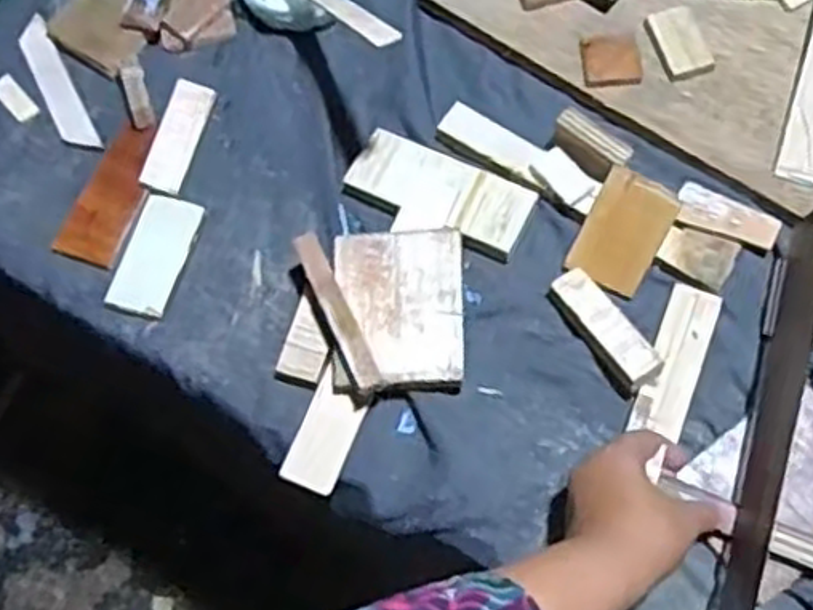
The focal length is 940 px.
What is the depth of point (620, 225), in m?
0.604
